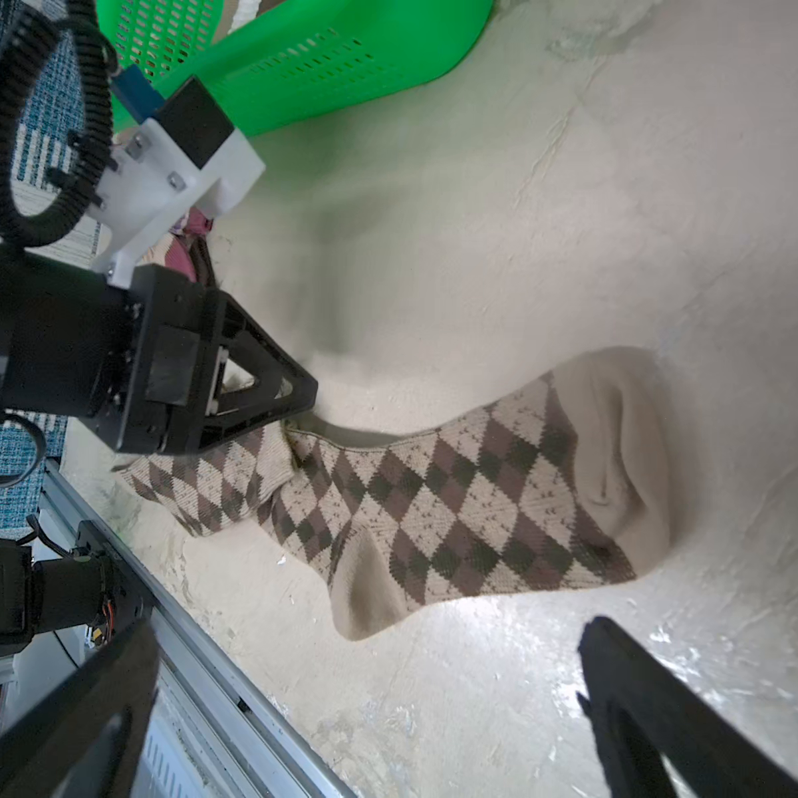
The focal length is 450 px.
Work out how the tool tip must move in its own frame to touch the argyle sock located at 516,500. right: 0.063 metres, then down: 0.038 metres, then forward: 0.094 metres
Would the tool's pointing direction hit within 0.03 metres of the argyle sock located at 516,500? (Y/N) N
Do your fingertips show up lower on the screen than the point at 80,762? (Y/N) N
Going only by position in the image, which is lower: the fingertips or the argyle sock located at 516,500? the fingertips
